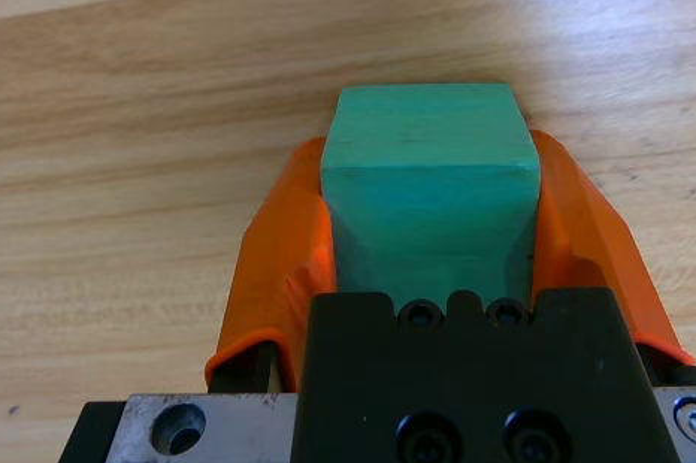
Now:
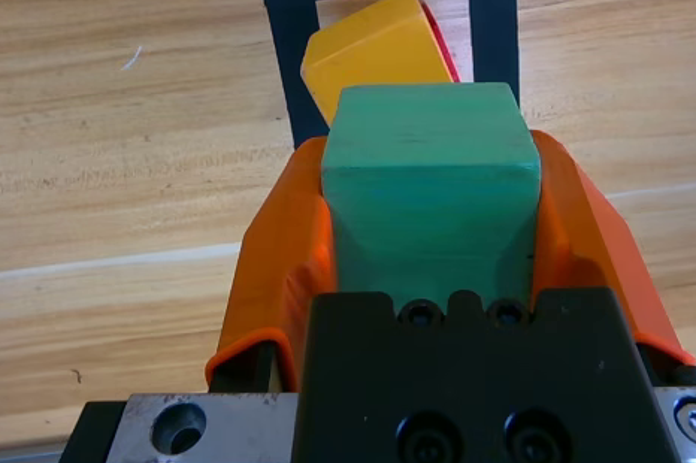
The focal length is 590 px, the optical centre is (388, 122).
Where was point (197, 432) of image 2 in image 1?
on the gripper
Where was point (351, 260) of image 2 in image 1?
moved
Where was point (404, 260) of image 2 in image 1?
moved
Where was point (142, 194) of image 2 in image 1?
out of view
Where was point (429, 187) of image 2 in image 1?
moved
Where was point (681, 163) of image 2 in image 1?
out of view
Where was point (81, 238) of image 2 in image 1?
hidden
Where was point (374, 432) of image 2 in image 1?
on the gripper
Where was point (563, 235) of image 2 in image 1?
on the gripper
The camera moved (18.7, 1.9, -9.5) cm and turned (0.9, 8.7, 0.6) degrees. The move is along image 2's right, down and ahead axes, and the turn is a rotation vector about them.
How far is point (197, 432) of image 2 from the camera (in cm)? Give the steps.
In image 1: it moves with the camera, so can't triangulate
Estimated depth ≈ 7.7 cm
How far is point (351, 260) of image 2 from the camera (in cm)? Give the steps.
In image 1: it moved, so can't triangulate
Estimated depth ≈ 11.8 cm
